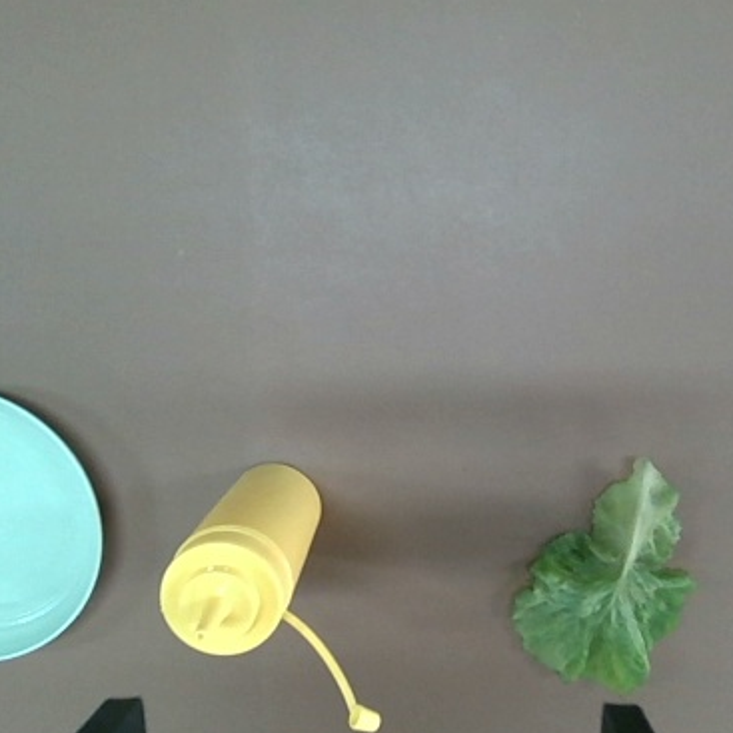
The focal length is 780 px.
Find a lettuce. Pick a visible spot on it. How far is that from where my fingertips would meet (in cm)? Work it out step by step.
Where the fingertips would meet: at (381, 724), depth ≈ 16.4 cm
Lettuce: at (608, 598), depth ≈ 54.2 cm
Forward = object depth - fingertip depth = 54.2 - 16.4 = 37.8 cm
Right of the fingertips ≈ 13.4 cm
Down from the fingertips ≈ 4.9 cm
Straight-line distance = √(forward² + right² + down²) = √(37.8² + 13.4² + 4.9²) = 40.4 cm
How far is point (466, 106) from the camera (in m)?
0.49
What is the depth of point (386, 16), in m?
0.48
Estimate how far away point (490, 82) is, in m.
0.49
